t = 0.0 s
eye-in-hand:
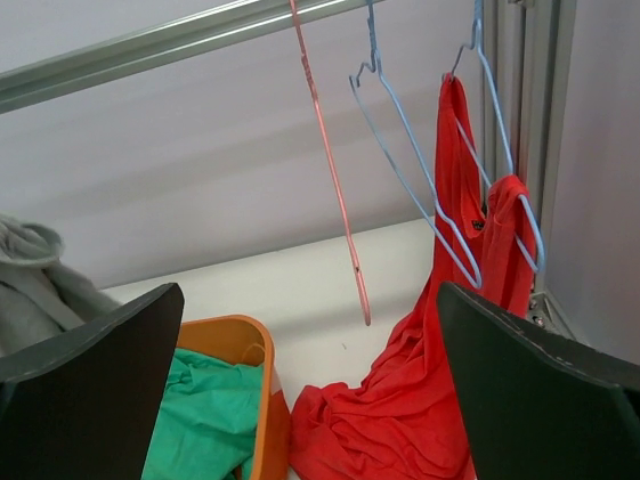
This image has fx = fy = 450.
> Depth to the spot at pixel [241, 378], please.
Roughly 57 cm from the viewpoint.
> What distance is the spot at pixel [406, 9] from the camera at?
It's roughly 72 cm from the lens.
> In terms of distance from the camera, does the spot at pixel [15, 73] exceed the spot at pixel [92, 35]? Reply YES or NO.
NO
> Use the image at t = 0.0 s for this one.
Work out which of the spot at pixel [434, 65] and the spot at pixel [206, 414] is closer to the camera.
Looks like the spot at pixel [206, 414].
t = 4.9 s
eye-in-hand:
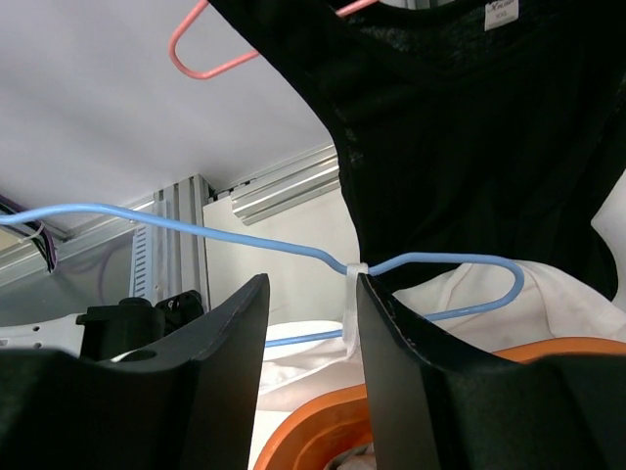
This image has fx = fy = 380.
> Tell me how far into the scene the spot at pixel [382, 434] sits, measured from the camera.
I'd say 10 cm.
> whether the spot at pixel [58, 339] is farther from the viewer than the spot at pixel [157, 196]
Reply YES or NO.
NO
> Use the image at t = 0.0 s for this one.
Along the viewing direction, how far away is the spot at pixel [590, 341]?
Around 63 cm.
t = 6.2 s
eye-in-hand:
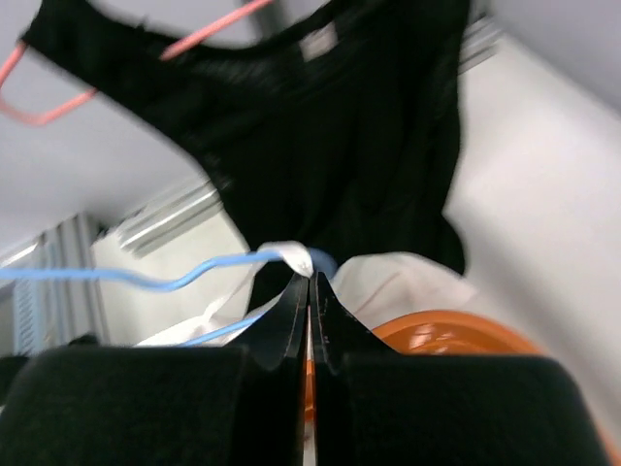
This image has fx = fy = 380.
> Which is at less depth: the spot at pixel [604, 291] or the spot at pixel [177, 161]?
The spot at pixel [604, 291], by the look of it.
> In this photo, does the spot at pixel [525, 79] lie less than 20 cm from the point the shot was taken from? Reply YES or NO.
NO
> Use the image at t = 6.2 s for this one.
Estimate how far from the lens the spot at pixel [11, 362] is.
Depth: 35 cm.
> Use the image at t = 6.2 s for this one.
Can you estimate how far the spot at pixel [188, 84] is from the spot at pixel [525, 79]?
The distance is about 49 cm.
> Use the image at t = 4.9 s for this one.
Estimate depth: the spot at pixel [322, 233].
It's about 51 cm away.
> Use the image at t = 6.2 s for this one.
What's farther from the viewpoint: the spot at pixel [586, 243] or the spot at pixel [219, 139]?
The spot at pixel [586, 243], it's more distant.
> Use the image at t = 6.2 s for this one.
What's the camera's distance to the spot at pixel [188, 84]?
25 cm, roughly.
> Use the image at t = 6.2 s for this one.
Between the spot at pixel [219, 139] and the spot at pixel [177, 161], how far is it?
Estimated: 34 cm.
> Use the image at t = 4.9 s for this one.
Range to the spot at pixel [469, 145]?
About 32 cm from the camera.
